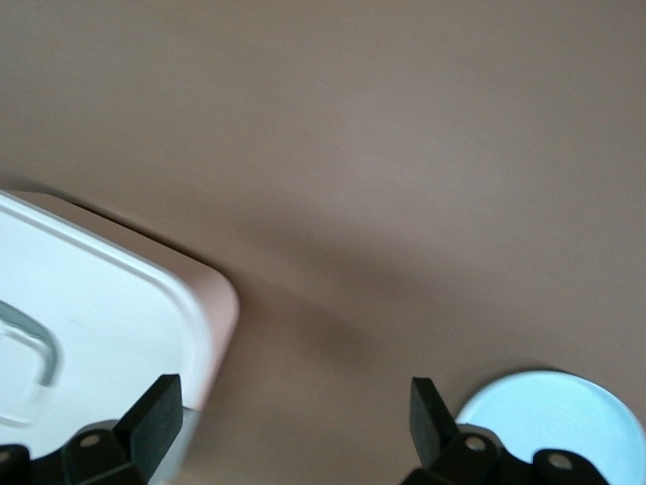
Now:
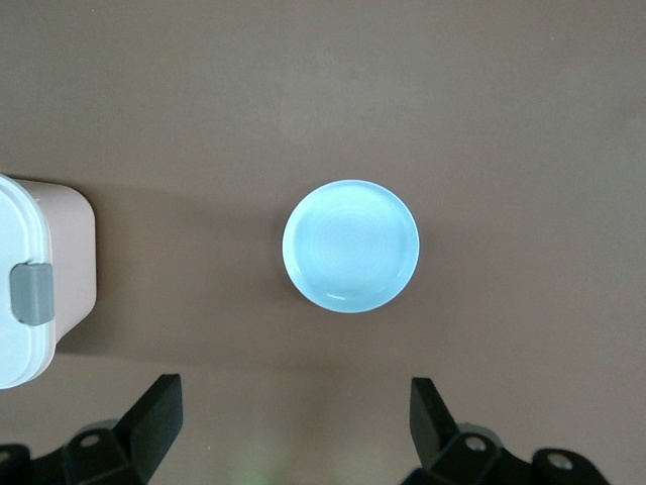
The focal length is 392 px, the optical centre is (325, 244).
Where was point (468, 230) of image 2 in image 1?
out of view
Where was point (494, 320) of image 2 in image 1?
out of view
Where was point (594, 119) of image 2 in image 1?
out of view
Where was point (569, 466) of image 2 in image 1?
on the gripper
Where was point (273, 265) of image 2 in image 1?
hidden
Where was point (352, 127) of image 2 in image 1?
[598, 308]
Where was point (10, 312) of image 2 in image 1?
hidden
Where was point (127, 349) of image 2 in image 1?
[215, 470]
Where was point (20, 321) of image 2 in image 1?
hidden
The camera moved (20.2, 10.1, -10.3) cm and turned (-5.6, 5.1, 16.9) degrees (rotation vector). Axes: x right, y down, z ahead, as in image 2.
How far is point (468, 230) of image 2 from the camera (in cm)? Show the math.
In image 1: out of view, so can't triangulate
Depth ≈ 54.3 cm
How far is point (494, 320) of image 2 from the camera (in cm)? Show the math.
In image 1: out of view, so can't triangulate
Depth ≈ 57.3 cm
